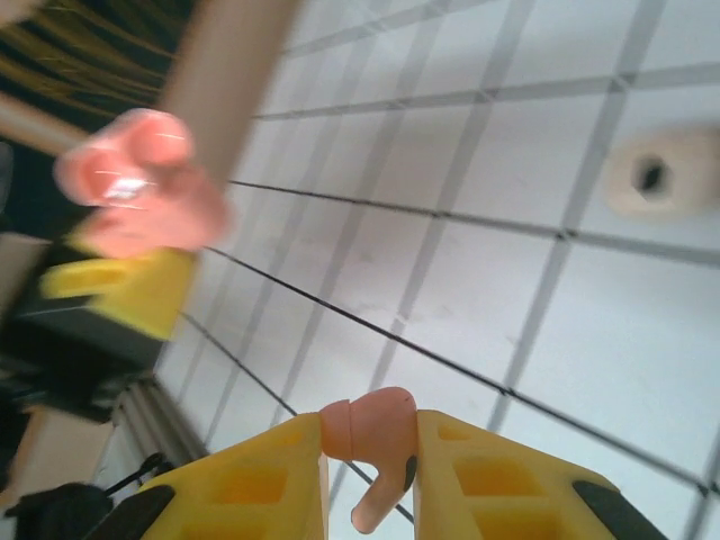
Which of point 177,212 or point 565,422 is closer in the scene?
point 177,212

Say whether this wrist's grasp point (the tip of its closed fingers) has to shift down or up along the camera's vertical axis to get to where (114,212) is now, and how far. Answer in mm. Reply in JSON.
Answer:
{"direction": "up", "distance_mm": 60}

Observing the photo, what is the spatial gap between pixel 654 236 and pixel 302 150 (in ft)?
1.283

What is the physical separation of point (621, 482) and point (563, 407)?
42 mm

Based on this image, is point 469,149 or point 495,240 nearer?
point 495,240

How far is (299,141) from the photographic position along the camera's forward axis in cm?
53.7

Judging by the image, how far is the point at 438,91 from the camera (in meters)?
0.385

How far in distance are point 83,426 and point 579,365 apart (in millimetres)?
706

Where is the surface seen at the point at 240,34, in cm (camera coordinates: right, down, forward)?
(-18.6, -37.4, 68.6)

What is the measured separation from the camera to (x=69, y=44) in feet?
1.849

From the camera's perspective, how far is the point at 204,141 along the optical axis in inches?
27.01

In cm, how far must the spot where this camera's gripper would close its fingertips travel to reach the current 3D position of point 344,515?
26.9

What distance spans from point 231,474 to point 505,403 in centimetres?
22.4

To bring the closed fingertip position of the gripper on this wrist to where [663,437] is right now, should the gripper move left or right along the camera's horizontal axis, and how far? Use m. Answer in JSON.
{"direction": "right", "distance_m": 0.138}

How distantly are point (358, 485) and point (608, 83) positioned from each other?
31.7 cm

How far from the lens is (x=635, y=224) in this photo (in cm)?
24.0

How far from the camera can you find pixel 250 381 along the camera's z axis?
1.511 feet

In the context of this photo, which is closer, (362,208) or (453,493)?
(453,493)

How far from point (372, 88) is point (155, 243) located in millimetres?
348

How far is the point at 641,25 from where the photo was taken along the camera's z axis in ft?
0.885

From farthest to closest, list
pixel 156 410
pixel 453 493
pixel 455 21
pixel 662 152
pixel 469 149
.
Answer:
1. pixel 156 410
2. pixel 455 21
3. pixel 469 149
4. pixel 662 152
5. pixel 453 493

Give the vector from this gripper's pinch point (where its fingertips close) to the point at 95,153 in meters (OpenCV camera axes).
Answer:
(-0.108, -0.083, 0.083)

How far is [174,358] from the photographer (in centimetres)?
60.9

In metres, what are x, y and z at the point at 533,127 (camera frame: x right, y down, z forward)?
(0.120, -0.101, 0.304)

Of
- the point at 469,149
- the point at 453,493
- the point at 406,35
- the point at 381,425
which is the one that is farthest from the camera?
the point at 406,35

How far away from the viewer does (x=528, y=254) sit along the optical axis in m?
0.279

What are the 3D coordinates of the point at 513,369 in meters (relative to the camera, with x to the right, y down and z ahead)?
(0.092, 0.057, 0.264)
